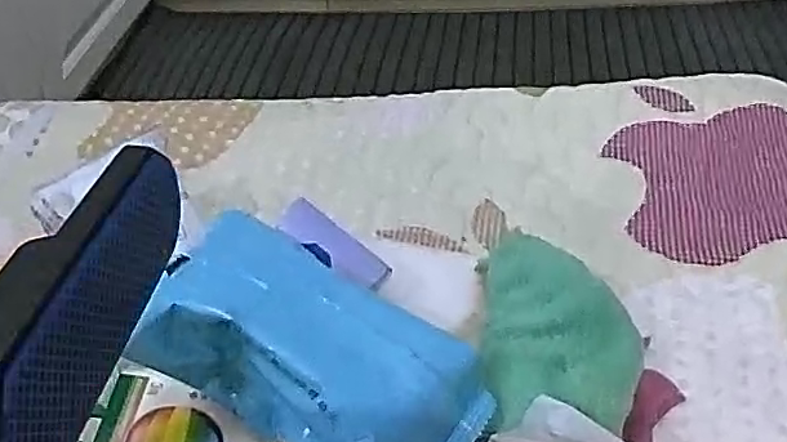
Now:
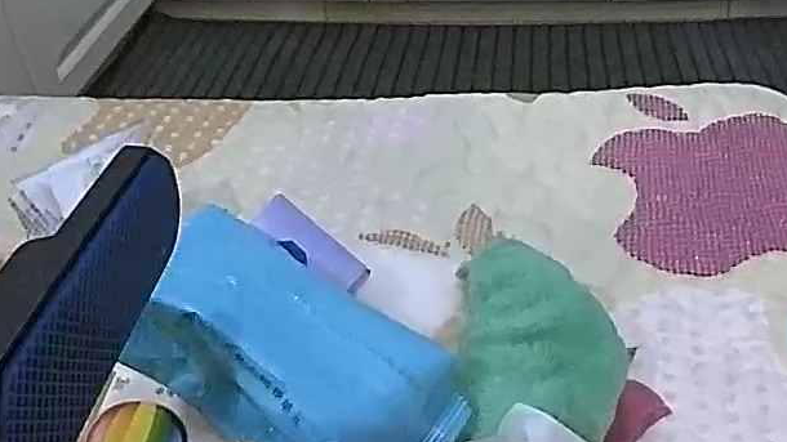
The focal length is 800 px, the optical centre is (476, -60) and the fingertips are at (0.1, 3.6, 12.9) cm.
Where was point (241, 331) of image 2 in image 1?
[273, 334]
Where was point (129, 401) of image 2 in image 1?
[164, 406]
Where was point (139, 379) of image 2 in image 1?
[173, 384]
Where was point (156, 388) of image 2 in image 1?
[190, 392]
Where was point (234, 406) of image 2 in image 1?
[269, 407]
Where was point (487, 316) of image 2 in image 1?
[507, 311]
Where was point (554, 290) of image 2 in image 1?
[570, 283]
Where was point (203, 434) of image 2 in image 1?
[239, 436]
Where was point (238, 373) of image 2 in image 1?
[273, 376]
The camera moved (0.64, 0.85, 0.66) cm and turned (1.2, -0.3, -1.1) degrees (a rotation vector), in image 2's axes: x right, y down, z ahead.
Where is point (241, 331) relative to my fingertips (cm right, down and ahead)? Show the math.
Same point in image 1: (273, 334)
Lens distortion: too large to triangulate
Estimated depth ≈ 20.0 cm
Right of the camera ≈ -6.6 cm
Down from the camera ≈ 11.1 cm
Offset = (right, down, depth) - fingertips = (-6.6, 11.1, 20.0) - (0.1, 3.6, 12.9) = (-6.7, 7.5, 7.1) cm
Would closing now pinch that exact spot? no
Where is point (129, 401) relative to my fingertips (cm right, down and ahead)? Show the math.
Same point in image 1: (164, 406)
Lens distortion: too large to triangulate
Estimated depth ≈ 21.0 cm
Right of the camera ≈ -11.3 cm
Down from the camera ≈ 15.0 cm
Offset = (right, down, depth) - fingertips = (-11.3, 15.0, 21.0) - (0.1, 3.6, 12.9) = (-11.4, 11.4, 8.1) cm
Would closing now pinch that exact spot? no
